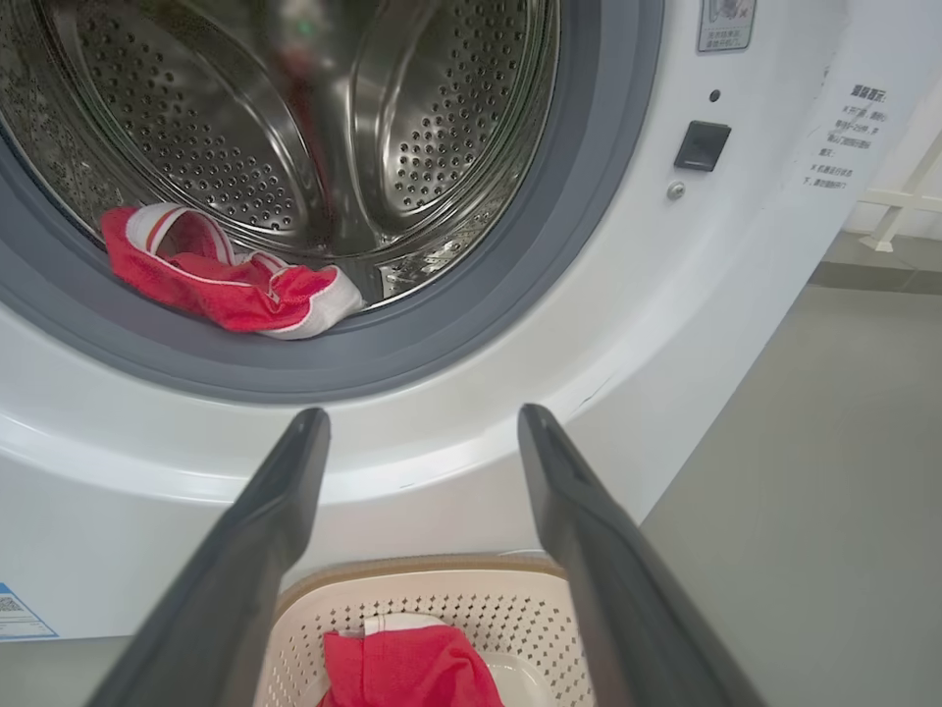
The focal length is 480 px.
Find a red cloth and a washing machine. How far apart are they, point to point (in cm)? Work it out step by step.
Red cloth: pixel (397, 669), depth ≈ 41.1 cm
Washing machine: pixel (572, 170), depth ≈ 23.6 cm
Difference across the image ≈ 36.7 cm
Depth difference = 41.1 - 23.6 = 17.5 cm
Straight-line distance = √(difference across the image² + depth difference²) = √(36.7² + 17.5²) = 40.7 cm
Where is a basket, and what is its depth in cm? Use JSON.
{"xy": [497, 597], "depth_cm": 44.5}
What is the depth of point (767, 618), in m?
0.563
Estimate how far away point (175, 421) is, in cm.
30.3
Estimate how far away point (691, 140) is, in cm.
23.3
